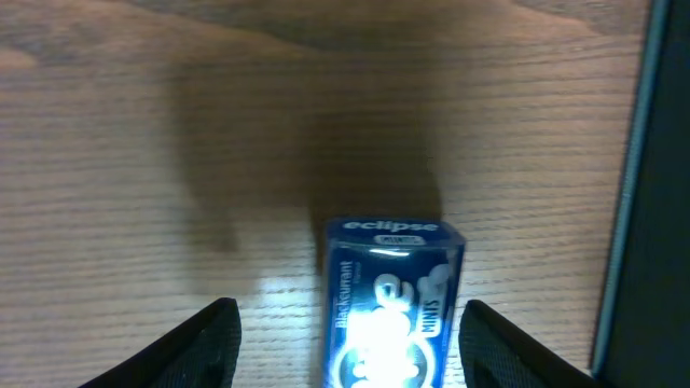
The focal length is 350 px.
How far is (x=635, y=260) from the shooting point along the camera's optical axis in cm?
11.7

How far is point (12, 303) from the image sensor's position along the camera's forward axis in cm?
11.4

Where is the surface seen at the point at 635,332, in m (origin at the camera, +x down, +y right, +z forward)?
(0.047, 0.099, 0.119)

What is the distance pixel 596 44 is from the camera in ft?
0.350

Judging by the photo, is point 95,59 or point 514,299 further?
point 514,299

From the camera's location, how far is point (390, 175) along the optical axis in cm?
11.2

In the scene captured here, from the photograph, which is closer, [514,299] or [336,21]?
[336,21]

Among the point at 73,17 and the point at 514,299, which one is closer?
the point at 73,17

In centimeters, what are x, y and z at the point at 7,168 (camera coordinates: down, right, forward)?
(-0.8, -10.3, 10.4)

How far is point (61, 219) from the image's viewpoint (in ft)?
0.357

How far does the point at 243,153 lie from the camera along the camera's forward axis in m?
0.108

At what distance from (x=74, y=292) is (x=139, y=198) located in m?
0.041

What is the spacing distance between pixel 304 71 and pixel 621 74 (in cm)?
9.9

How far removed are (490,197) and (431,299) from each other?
41mm

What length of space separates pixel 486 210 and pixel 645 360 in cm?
7.2

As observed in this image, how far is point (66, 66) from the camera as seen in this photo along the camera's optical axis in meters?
0.099

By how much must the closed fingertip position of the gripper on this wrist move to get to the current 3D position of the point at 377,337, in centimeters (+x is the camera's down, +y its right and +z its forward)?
(0.7, 1.0, 0.4)

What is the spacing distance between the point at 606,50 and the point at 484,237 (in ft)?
0.227

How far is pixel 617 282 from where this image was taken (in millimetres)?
124

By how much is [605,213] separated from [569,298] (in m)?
0.033

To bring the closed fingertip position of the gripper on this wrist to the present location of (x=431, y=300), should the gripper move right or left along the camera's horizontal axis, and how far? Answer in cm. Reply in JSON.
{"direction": "right", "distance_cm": 2.4}

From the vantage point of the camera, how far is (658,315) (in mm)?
110

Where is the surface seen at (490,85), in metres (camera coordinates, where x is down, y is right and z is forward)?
(-0.034, 0.044, 0.107)

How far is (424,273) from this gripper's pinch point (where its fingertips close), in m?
0.025

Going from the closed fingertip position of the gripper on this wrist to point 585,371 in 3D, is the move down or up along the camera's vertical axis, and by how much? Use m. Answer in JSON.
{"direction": "down", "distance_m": 0.036}
